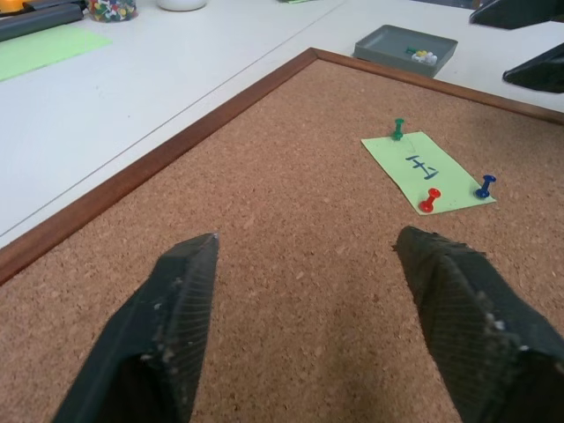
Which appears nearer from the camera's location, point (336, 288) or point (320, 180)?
point (336, 288)

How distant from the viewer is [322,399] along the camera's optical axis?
0.406 ft

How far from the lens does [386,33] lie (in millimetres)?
405

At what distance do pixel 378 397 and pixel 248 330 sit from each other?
2.15 inches

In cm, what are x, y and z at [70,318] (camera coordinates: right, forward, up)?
(-8.8, 14.3, -4.4)

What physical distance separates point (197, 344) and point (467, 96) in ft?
0.999

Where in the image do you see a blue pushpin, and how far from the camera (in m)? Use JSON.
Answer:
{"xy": [486, 186], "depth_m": 0.196}

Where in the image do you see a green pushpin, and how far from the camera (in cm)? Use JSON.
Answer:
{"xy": [397, 131], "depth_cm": 23.8}

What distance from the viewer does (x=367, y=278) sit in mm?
160

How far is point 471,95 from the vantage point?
28.9 centimetres

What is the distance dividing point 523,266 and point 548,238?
2.9 cm

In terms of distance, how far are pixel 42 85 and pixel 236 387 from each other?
32.7cm

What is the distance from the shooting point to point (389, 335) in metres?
0.141

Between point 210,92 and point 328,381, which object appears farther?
point 210,92

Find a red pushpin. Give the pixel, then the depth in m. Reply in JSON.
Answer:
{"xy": [428, 201], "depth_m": 0.189}

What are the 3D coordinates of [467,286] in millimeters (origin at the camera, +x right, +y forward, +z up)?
(37, 69, -15)

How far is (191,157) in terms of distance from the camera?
221 millimetres

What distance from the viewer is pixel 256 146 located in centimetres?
23.1

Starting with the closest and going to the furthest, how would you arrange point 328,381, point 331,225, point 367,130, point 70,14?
point 328,381 → point 331,225 → point 367,130 → point 70,14

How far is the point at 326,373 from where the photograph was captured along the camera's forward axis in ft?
0.427

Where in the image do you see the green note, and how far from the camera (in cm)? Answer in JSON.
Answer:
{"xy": [425, 174], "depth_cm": 21.4}
